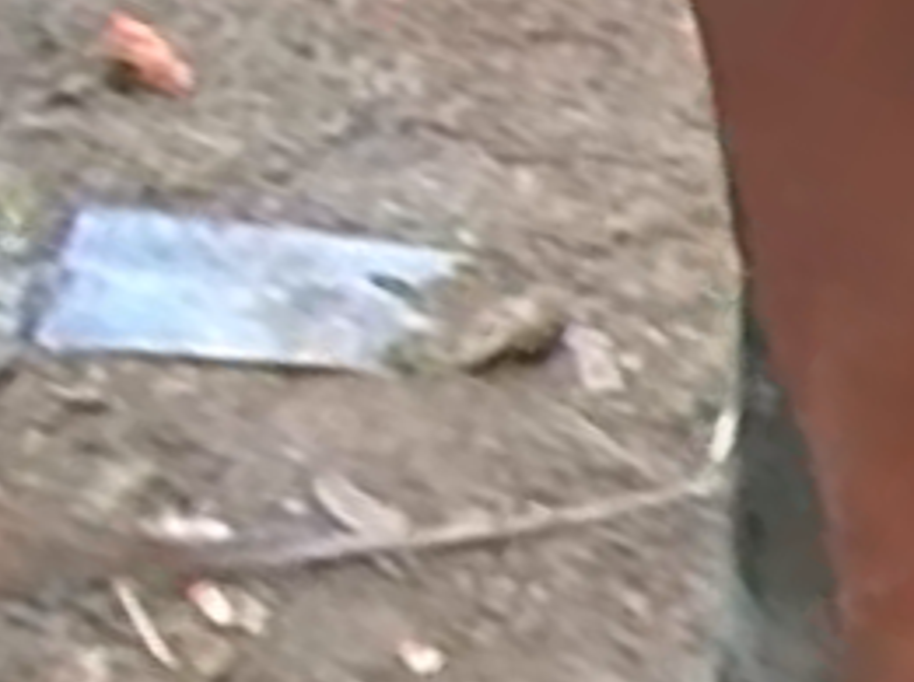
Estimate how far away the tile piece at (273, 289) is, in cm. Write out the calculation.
Edges: (58, 252), (454, 276)
Real size ~ 17.0 cm
Size in pixels = sqrt((454 - 58)**2 + (276 - 252)**2) = 397 px
Focal length ~ 2400 px
Depth = focal length * real size / size in pixels = 2400 * 17.0 / 397 = 102.8 cm
